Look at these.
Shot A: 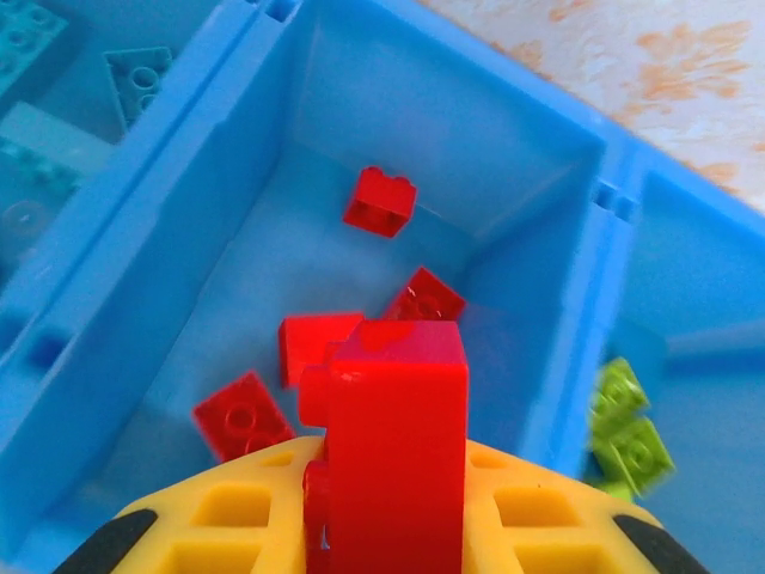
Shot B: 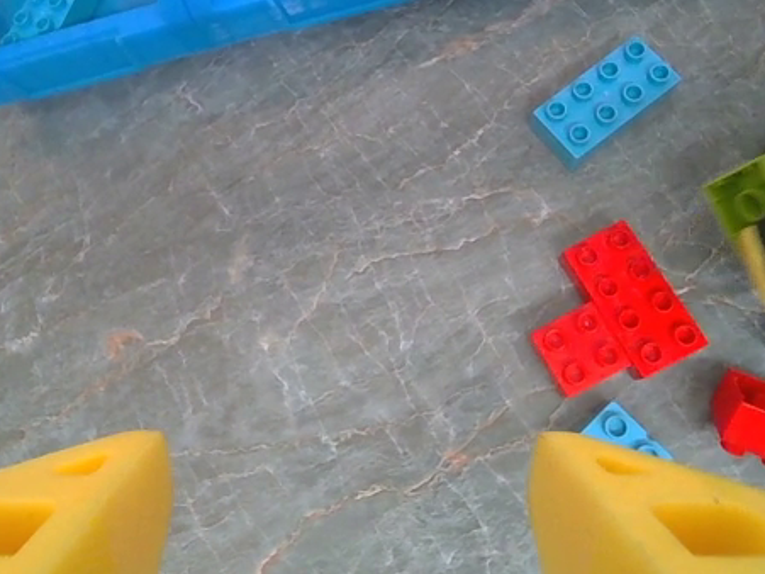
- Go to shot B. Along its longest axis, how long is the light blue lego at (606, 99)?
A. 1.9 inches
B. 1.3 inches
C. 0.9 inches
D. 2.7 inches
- D. 2.7 inches
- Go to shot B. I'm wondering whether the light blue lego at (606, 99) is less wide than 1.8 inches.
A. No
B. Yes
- B. Yes
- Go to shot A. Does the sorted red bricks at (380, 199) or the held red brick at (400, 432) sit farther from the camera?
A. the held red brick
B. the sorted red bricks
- B. the sorted red bricks
